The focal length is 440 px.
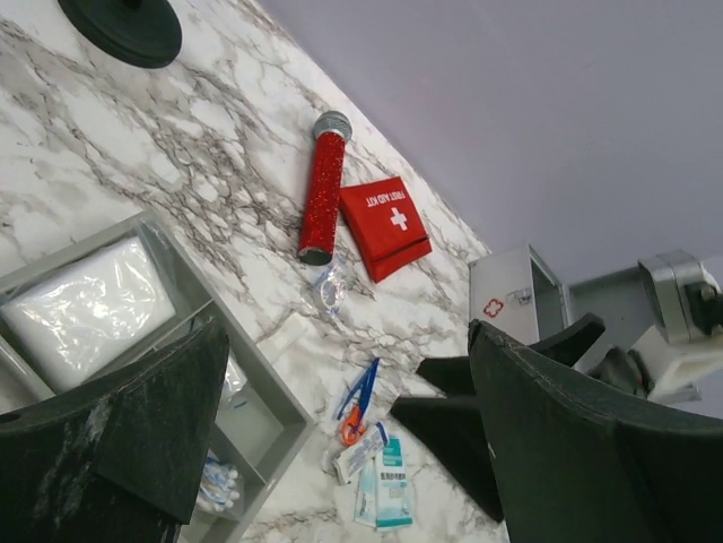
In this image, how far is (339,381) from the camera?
0.493 meters

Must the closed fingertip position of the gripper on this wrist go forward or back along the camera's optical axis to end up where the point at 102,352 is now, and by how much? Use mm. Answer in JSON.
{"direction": "forward", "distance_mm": 148}

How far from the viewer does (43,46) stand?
365 mm

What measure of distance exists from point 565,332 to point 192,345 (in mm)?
234

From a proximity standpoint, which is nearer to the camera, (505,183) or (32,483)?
(32,483)

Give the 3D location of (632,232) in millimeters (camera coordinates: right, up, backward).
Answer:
(530, 88, -869)

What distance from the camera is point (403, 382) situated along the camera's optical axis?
580 millimetres

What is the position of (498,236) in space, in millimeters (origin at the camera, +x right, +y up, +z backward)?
(288, 85, -948)

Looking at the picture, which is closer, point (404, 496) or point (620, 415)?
point (620, 415)

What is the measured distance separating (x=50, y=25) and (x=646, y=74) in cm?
72.1

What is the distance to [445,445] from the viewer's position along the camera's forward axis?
23.6 cm

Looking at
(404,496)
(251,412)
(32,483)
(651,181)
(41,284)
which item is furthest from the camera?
(651,181)

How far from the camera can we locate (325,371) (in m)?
0.484

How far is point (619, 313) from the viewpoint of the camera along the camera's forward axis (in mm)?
796

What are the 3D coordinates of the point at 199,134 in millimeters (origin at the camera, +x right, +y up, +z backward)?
(-173, 149, -460)

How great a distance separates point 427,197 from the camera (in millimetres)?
820

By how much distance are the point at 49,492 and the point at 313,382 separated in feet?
1.336

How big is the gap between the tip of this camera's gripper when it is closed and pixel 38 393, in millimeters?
234

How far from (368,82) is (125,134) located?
42.6cm

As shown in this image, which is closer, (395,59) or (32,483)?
(32,483)

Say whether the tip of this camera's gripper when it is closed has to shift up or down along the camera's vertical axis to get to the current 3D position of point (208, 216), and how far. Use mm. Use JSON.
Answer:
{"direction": "up", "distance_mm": 78}

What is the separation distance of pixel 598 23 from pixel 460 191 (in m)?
0.352

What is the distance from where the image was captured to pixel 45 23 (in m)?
0.374

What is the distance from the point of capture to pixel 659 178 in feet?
2.491

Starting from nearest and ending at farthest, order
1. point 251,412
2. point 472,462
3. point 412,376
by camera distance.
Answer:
1. point 472,462
2. point 251,412
3. point 412,376

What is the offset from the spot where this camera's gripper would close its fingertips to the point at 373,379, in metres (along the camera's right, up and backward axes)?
(0.017, -0.103, -0.378)

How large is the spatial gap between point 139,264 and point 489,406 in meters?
0.290
